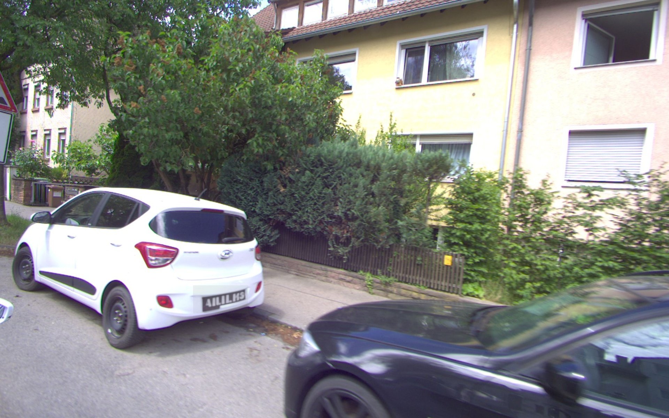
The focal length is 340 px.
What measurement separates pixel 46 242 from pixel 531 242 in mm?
6606

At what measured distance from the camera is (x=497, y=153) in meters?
9.18

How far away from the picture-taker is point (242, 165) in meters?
7.19

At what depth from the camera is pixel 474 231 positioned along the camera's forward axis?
5.46 metres

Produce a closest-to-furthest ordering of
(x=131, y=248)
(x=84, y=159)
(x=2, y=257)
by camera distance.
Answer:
(x=131, y=248)
(x=2, y=257)
(x=84, y=159)

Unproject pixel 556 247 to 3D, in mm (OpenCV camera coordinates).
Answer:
(3261, 418, 5082)

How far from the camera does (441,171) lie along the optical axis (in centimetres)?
549

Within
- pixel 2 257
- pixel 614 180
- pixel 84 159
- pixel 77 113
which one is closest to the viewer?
pixel 2 257

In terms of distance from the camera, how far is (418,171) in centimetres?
551

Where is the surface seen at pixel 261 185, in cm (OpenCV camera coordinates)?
(-150, -63, 691)

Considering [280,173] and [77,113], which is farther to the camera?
[77,113]

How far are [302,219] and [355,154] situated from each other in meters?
1.53

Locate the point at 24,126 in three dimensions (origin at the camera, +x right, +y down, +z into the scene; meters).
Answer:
(-20.62, -5.81, 22.73)

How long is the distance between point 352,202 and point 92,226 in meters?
3.72

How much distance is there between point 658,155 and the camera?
751cm

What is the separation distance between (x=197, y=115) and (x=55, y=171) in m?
17.8

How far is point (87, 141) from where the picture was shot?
19.4 meters

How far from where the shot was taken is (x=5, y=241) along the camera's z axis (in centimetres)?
673

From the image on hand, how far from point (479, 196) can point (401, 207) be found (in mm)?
1316

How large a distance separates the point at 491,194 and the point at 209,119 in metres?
5.06

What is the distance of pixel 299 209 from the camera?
21.5 feet

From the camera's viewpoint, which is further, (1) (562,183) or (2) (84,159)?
(2) (84,159)
